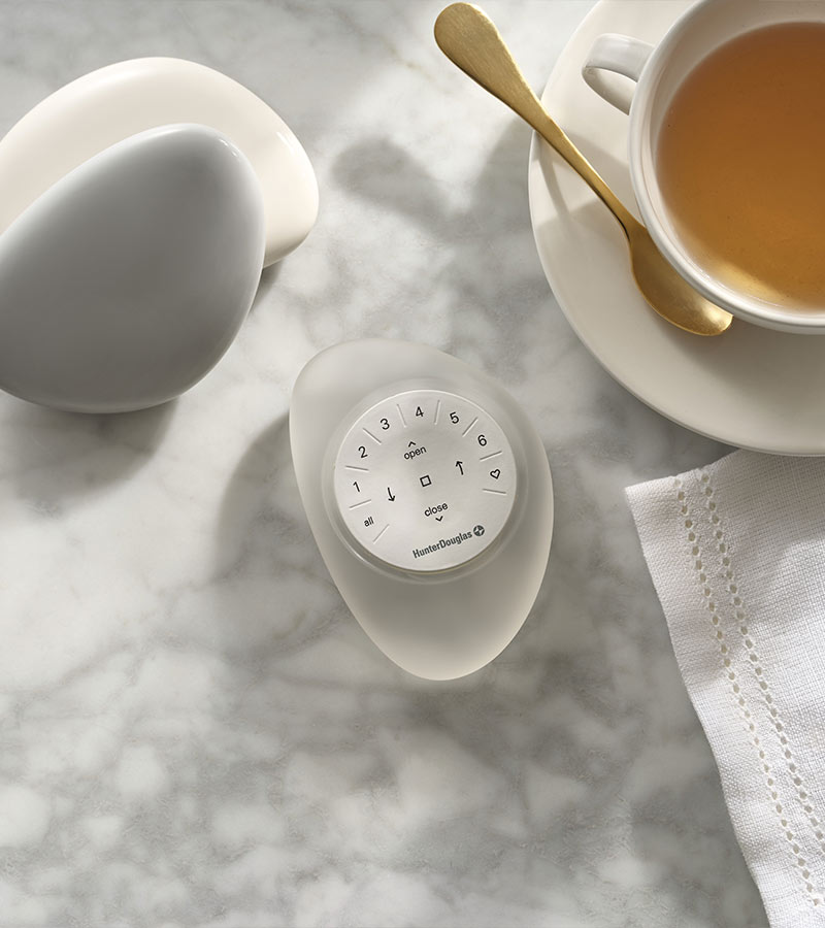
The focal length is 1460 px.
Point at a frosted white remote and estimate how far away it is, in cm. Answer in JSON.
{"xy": [423, 500], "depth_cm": 43.8}
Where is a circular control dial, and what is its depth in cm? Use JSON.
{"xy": [424, 481], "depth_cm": 44.0}
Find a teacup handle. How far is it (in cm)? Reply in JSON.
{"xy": [618, 63], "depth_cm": 41.5}
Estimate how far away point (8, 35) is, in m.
0.487
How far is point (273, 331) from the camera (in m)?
0.484
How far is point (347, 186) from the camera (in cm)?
48.8
